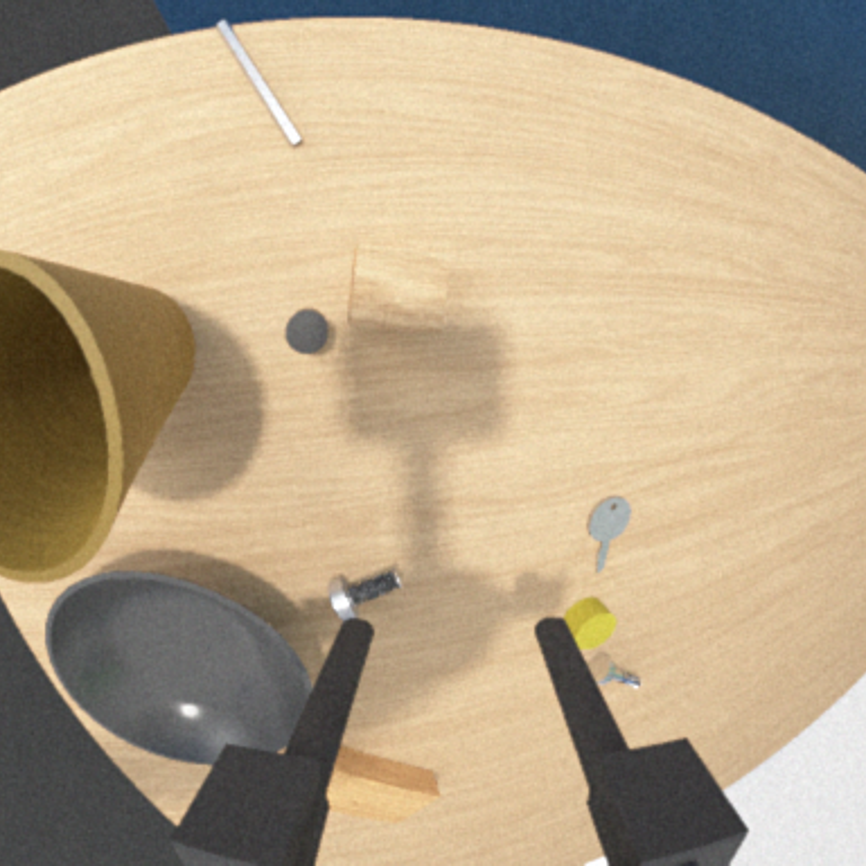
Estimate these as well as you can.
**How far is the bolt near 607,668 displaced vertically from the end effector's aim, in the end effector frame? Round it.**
down by 8 cm

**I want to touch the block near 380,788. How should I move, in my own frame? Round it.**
left by 5 cm, down by 14 cm and forward by 4 cm

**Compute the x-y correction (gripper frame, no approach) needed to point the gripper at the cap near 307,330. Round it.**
left by 5 cm and up by 11 cm

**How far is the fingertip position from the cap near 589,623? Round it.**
10 cm

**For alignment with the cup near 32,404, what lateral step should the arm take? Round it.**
left by 13 cm

